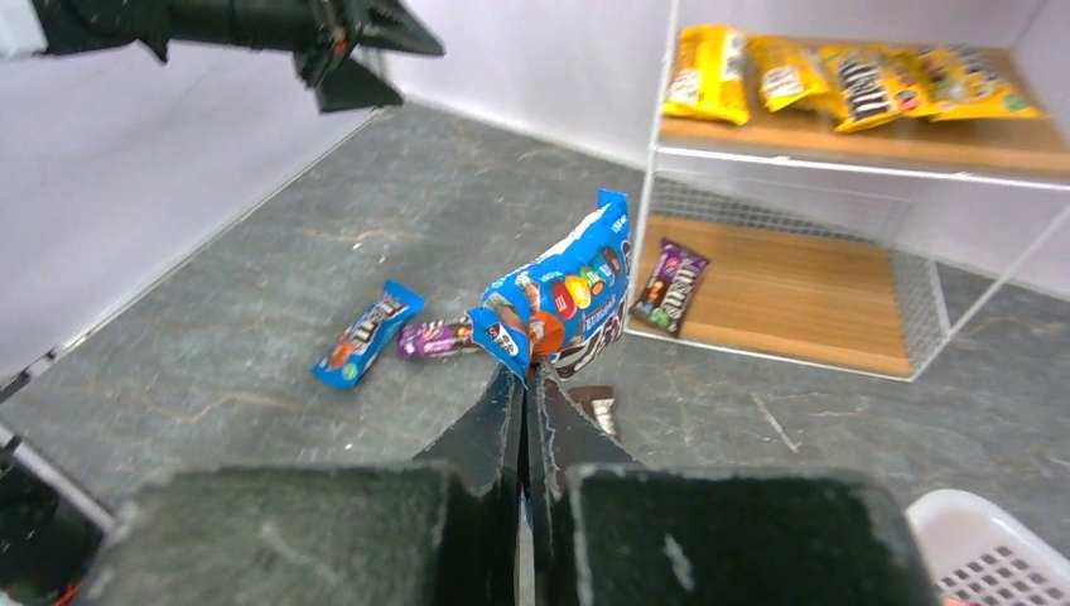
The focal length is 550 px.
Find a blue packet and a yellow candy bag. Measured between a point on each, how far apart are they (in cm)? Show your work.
Blue packet: at (366, 337), depth ≈ 59.1 cm
Yellow candy bag: at (707, 95), depth ≈ 42.7 cm
Difference in the image plane ≈ 37.5 cm
Depth difference = 59.1 - 42.7 = 16.4 cm
Distance = sqrt(difference in the image plane^2 + depth difference^2) = sqrt(37.5^2 + 16.4^2) = 40.9 cm
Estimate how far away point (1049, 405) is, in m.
0.54
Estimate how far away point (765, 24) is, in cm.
61.9
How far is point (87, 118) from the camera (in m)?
0.63
